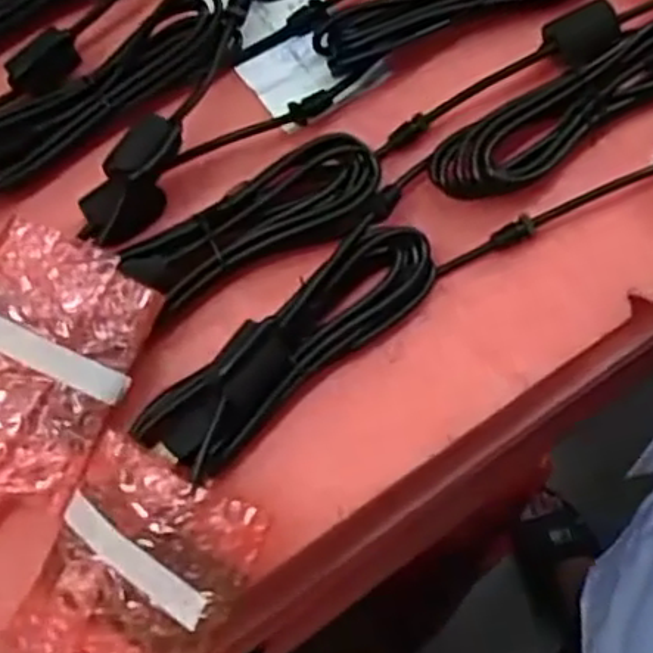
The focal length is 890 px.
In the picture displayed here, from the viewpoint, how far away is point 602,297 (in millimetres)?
390

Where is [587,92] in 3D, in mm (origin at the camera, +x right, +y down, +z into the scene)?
(117, -106, 404)

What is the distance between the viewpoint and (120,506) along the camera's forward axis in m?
0.322

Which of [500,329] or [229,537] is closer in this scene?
[229,537]

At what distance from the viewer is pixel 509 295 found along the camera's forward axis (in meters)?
0.382

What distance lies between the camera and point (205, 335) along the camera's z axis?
1.222 feet

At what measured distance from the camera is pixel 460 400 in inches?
14.53

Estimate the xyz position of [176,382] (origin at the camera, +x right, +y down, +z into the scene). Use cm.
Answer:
(-6.1, 2.3, 36.3)

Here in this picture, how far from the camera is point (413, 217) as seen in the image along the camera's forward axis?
394mm

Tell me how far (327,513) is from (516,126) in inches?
7.44

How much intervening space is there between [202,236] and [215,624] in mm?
151

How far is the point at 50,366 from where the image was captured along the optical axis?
0.334 m

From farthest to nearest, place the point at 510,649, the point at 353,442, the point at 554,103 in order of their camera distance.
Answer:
the point at 510,649 > the point at 554,103 > the point at 353,442

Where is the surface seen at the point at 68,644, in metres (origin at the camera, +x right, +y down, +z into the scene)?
(-0.093, 0.115, 0.323)

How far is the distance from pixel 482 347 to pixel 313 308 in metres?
0.075

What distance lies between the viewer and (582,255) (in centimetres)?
39.4

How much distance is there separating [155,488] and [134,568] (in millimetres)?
30

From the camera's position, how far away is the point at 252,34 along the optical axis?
41.2 centimetres

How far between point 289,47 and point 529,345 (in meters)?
0.175

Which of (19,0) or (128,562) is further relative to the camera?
(19,0)

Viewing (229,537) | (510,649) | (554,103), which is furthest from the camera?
(510,649)

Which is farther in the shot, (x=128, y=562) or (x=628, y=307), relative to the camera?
(x=628, y=307)

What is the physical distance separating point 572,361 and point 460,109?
0.124 metres
